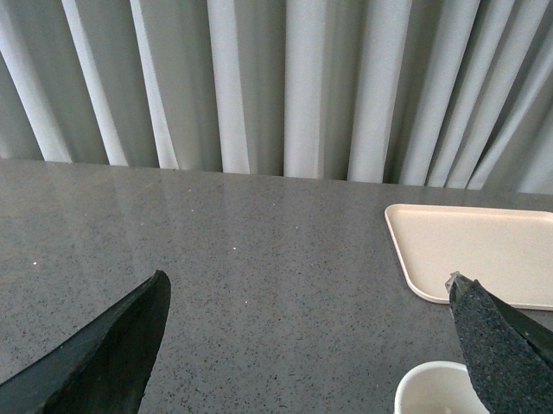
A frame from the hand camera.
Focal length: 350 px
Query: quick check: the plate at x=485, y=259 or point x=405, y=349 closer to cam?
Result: Point x=405, y=349.
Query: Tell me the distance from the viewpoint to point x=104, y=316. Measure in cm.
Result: 7.8 centimetres.
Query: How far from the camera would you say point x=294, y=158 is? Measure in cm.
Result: 69.9 centimetres.
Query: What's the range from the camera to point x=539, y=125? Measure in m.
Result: 0.614 metres.
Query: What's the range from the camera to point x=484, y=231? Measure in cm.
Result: 55.1 centimetres.
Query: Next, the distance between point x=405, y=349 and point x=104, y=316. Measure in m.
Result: 0.359 metres.
